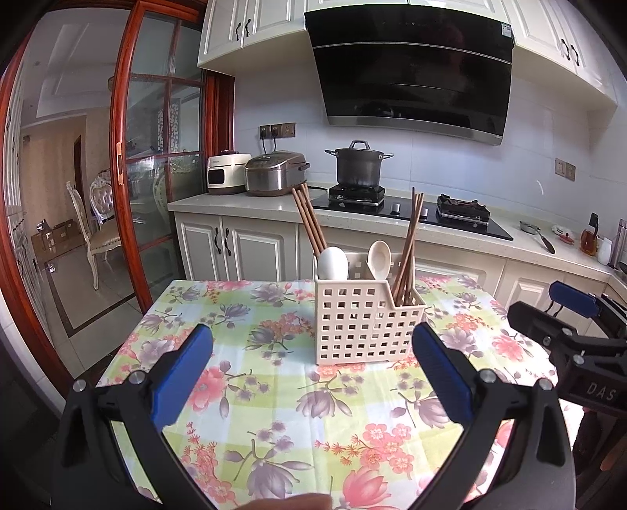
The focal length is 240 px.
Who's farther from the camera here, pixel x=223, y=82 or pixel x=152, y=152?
I think pixel x=223, y=82.

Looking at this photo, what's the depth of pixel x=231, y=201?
107.3 centimetres from the camera.

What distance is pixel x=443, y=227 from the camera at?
That's 69.8 centimetres.

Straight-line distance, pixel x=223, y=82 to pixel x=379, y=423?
Best guess: 191.5 centimetres.

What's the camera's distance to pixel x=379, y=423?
It's about 23.9 centimetres away.

